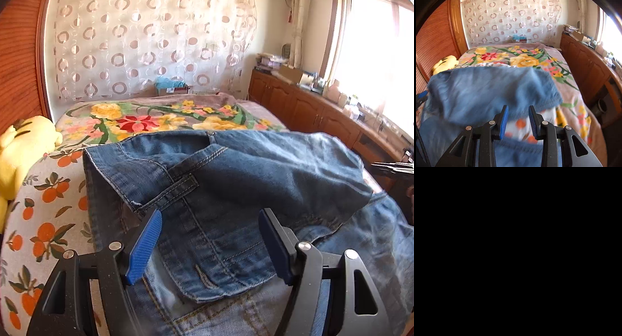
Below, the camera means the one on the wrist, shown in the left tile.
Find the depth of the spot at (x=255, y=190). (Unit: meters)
0.148 meters

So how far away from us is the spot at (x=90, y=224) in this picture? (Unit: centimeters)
13.4 centimeters

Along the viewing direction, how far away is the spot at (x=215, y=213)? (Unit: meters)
0.147 meters

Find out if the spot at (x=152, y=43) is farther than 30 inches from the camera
yep

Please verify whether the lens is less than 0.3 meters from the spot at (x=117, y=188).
yep

